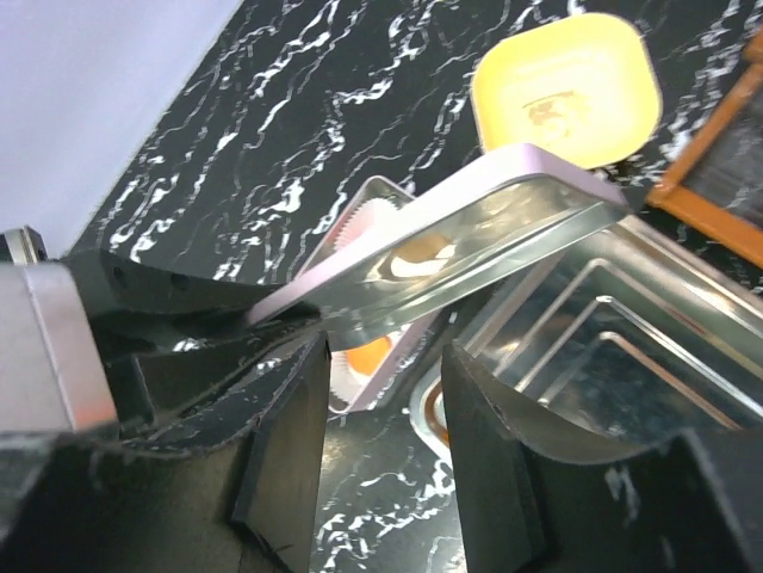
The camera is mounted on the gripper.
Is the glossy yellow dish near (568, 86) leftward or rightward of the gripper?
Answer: right
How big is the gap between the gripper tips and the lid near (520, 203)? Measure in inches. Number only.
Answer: 2.6
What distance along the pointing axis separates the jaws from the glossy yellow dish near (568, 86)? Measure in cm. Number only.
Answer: 33.9
